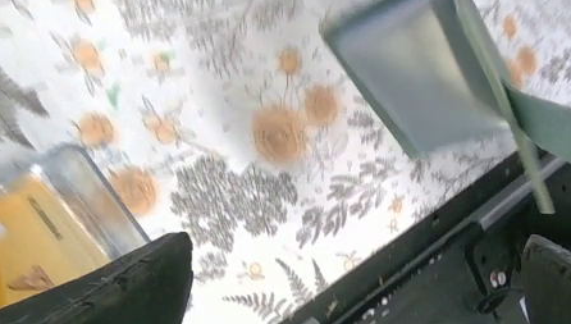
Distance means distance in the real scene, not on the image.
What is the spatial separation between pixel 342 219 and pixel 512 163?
0.679 feet

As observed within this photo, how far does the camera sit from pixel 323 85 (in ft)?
1.327

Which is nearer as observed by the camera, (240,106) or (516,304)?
(240,106)

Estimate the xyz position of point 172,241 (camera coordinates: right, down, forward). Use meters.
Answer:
(-0.027, 0.020, 0.141)

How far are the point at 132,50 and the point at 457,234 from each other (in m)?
0.288

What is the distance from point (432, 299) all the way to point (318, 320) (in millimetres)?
104

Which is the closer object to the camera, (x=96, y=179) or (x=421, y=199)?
(x=96, y=179)

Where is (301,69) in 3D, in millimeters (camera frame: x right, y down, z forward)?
(13, -66, 397)

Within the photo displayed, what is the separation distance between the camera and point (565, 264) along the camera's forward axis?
0.362 feet

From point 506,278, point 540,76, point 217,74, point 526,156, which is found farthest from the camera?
point 540,76

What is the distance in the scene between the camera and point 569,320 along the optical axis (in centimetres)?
10.5

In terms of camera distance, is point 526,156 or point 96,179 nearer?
point 526,156

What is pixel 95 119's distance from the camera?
0.325 m

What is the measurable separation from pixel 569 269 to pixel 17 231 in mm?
257

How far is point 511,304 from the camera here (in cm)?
46.0

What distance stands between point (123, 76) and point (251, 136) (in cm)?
8.6

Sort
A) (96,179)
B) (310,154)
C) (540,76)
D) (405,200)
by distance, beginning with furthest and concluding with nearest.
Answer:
(540,76), (405,200), (310,154), (96,179)

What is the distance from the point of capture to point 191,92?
35.5cm

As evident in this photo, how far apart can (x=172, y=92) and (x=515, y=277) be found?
32.5 cm

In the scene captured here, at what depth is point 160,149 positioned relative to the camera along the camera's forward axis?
0.340 m

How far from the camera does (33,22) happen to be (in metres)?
0.318

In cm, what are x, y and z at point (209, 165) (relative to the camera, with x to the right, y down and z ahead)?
(-4.6, 0.3, 35.3)

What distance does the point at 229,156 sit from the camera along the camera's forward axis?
0.360m
